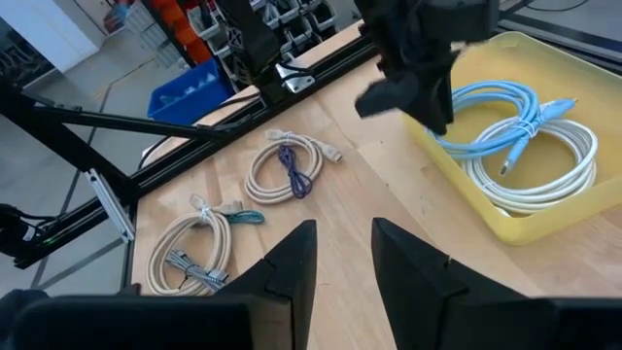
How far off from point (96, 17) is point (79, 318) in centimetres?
690.4

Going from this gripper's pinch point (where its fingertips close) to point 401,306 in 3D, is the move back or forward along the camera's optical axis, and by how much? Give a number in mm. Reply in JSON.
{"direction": "back", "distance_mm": 31}

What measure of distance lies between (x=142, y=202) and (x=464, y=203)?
1.998 feet

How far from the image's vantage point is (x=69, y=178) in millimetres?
3048

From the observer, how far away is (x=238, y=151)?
63.6 centimetres

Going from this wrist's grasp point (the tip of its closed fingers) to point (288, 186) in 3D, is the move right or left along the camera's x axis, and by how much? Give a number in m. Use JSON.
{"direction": "left", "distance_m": 0.049}

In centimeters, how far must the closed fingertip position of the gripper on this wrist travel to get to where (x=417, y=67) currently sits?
25.4

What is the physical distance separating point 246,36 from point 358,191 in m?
0.316

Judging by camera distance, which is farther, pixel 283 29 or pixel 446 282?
pixel 283 29

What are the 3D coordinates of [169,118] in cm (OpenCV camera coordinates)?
(-99.7, -41.6, 219.4)

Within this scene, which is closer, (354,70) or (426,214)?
(426,214)

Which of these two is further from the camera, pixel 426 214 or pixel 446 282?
pixel 426 214

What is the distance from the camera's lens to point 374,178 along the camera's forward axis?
1.483 ft

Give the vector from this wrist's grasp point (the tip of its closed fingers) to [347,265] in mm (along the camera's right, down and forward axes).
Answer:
(32, 89, 273)

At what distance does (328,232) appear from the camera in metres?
0.423

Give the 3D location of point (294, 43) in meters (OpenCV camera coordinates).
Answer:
(-0.123, -0.963, 2.250)

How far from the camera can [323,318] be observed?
0.354 metres

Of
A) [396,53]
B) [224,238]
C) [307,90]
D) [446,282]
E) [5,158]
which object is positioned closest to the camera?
[446,282]

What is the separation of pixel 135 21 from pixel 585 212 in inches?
114.44

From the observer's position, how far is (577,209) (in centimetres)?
30.2

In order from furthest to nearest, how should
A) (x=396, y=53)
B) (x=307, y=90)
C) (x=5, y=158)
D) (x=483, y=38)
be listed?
1. (x=5, y=158)
2. (x=307, y=90)
3. (x=396, y=53)
4. (x=483, y=38)

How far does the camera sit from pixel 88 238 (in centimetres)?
235.4

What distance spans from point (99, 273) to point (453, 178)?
234.6 cm

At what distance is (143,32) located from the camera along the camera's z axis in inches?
95.88

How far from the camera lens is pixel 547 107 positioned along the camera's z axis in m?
0.365

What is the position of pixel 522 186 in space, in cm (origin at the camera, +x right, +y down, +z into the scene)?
(23.9, 1.0, 35.5)

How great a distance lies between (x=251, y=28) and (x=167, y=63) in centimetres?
248.8
